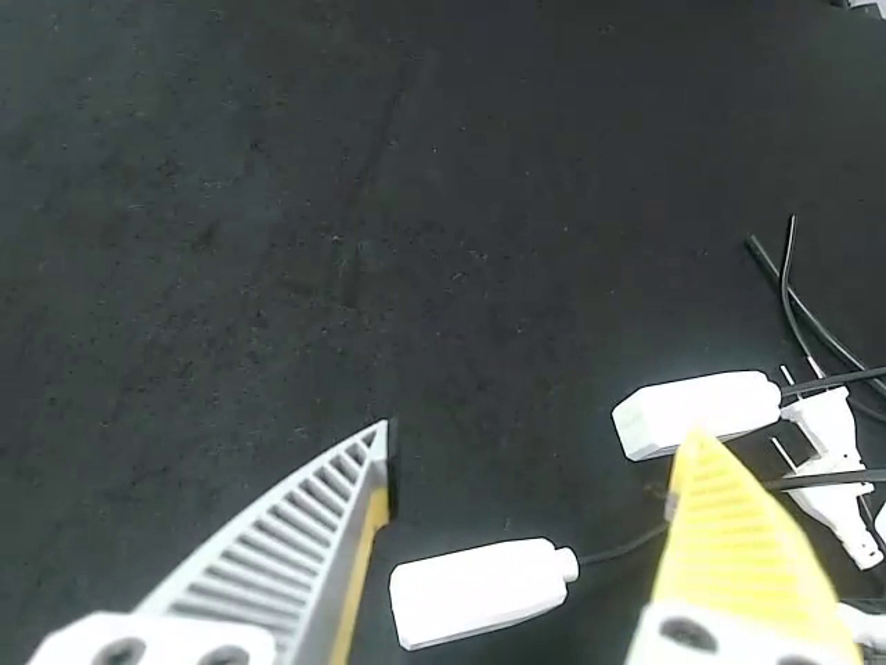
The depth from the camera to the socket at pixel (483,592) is 17.3 cm.
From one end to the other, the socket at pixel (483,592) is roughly 5.7 cm.
